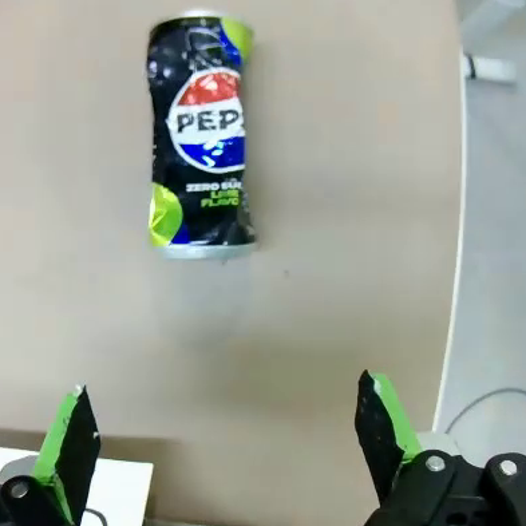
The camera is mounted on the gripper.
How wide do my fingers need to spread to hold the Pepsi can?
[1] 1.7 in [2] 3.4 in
[1]
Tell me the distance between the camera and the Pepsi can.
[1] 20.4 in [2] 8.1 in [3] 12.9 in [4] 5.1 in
[2]
